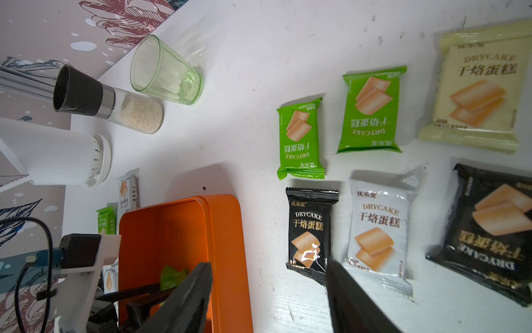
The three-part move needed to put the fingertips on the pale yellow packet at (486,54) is one hundred sixty-four millimetres right, ninety-four millimetres up and ninety-seven millimetres forward.
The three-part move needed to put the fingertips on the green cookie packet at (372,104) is ninety-seven millimetres right, fifty-seven millimetres up and one hundred fifteen millimetres forward.
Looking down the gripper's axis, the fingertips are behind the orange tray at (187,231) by one hundred fifty-one millimetres.
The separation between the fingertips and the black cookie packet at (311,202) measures one hundred six millimetres.
